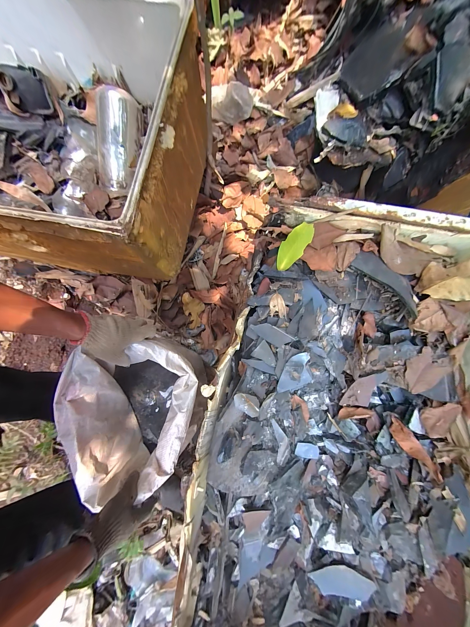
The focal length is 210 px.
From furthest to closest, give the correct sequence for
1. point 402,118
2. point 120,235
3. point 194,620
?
point 402,118, point 194,620, point 120,235

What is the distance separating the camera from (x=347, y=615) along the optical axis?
41.3 cm

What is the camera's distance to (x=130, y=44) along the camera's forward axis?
22.72 inches

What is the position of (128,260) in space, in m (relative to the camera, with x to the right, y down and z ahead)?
(-0.246, -0.124, 0.482)

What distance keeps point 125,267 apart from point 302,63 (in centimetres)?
104.8

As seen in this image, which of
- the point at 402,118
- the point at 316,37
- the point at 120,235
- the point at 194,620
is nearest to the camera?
the point at 120,235

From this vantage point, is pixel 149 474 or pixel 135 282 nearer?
pixel 149 474

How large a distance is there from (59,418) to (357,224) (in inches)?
30.55

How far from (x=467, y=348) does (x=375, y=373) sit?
177mm

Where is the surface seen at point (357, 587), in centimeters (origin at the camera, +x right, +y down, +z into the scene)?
(24.4, 54.7, 41.7)

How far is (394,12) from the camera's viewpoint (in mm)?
612

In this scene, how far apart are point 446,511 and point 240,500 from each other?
0.39m

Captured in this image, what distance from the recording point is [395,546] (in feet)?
1.31

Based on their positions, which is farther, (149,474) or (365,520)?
(149,474)

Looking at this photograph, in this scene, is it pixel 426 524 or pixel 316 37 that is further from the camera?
pixel 316 37

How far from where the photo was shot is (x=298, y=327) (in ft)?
1.49

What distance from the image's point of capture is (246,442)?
42.2 cm

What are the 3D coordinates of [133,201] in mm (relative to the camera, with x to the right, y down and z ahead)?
(-178, -195, 363)

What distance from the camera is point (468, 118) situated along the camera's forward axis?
47.3cm

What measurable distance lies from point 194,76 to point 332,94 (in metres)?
0.47

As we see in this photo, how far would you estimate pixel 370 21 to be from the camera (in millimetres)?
644

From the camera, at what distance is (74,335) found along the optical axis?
1.153ft

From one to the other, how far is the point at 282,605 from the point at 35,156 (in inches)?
49.34
